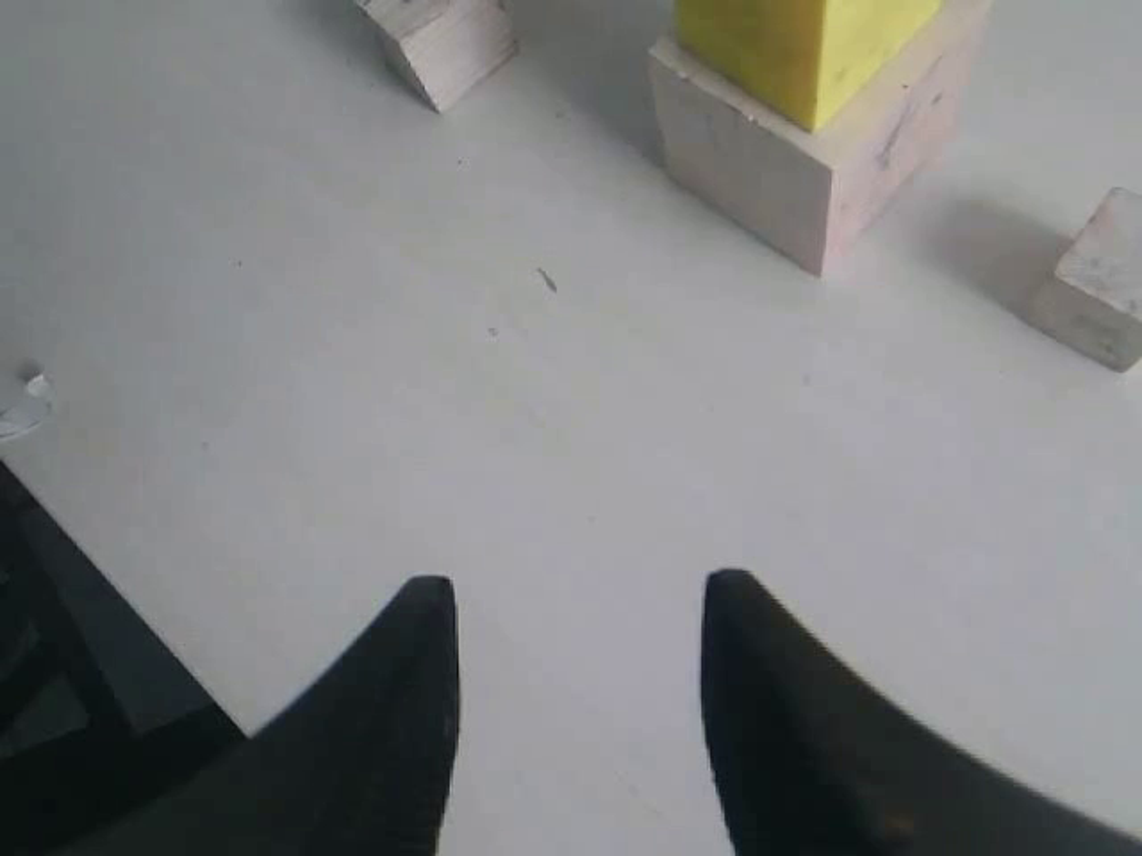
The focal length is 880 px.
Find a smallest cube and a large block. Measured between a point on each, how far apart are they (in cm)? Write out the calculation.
Smallest cube: at (1089, 307), depth ≈ 29.2 cm
Large block: at (807, 191), depth ≈ 30.1 cm
Gap across the image ≈ 9.9 cm
Depth gap = 30.1 - 29.2 = 0.9 cm
Total distance = √(gap across the image² + depth gap²) = √(9.9² + 0.9²) = 9.9 cm
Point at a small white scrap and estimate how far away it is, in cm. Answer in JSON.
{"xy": [33, 405], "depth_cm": 41.8}
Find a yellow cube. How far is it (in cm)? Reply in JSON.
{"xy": [803, 54], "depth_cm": 25.5}
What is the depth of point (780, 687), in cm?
8.6
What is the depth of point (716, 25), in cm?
27.5
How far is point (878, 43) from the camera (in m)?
0.270
